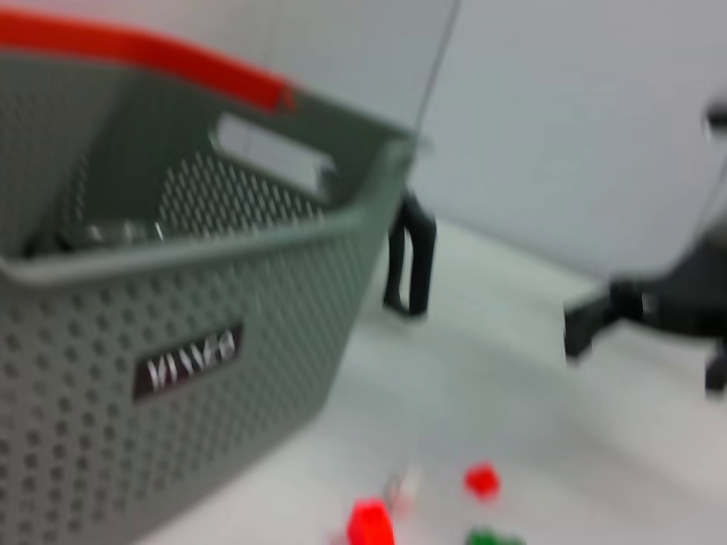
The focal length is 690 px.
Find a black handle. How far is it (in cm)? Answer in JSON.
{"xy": [412, 220], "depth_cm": 55.9}
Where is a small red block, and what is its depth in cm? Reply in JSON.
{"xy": [369, 525], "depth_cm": 34.9}
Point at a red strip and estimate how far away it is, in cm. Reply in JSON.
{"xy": [26, 31], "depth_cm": 42.9}
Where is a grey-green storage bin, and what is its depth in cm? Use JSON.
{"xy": [160, 360], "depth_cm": 26.9}
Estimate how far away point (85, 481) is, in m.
0.266
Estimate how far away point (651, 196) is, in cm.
86.1
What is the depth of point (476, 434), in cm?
49.0
